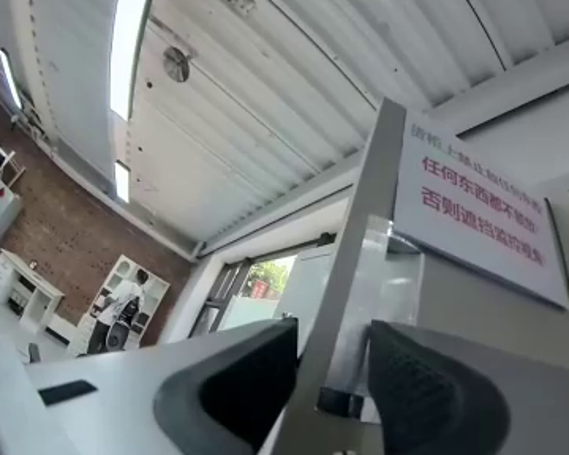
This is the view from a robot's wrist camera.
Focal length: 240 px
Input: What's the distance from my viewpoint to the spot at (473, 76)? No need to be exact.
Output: 82 centimeters.
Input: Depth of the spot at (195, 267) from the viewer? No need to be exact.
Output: 477 centimeters.
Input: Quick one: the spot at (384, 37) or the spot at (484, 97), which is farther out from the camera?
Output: The spot at (384, 37).
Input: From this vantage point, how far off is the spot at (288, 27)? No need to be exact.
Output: 103 centimeters.
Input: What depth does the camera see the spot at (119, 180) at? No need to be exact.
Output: 290 centimeters.
